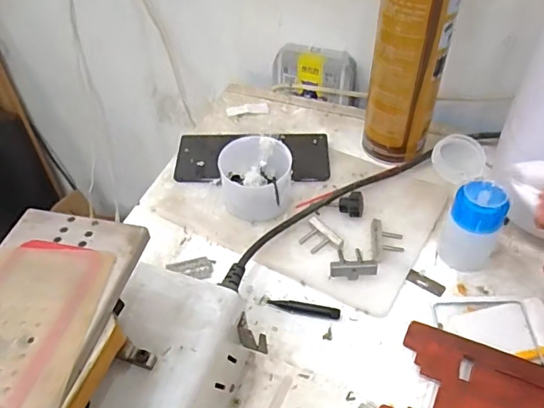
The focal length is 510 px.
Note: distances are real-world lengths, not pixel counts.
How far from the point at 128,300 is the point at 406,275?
23.0cm

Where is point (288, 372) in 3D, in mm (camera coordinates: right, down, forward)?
(12, 125, 370)

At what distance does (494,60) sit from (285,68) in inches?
8.87

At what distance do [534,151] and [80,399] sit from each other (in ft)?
1.177

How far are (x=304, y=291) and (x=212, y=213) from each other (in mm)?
119

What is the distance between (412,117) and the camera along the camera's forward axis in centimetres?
48.4

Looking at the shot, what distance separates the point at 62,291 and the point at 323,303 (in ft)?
0.738

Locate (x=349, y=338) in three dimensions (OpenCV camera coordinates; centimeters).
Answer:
(6.1, 10.5, 39.0)

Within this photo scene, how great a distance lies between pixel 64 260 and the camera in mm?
259

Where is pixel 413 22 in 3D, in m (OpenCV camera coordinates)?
(0.115, -0.147, 0.418)

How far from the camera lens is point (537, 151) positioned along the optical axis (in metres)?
0.389

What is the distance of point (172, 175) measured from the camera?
1.694 ft

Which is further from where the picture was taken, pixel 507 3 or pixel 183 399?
pixel 507 3

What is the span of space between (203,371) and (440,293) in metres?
0.219

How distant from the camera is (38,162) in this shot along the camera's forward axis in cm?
127.7

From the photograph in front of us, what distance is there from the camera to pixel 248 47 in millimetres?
609

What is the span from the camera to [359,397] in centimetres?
35.6

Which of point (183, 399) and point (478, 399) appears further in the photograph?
point (478, 399)

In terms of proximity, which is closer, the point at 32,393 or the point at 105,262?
the point at 32,393

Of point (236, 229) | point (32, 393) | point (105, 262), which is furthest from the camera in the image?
point (236, 229)

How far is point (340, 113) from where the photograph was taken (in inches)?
23.16

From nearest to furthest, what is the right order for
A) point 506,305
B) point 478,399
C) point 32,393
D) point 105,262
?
point 32,393 < point 105,262 < point 478,399 < point 506,305

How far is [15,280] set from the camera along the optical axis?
251 mm
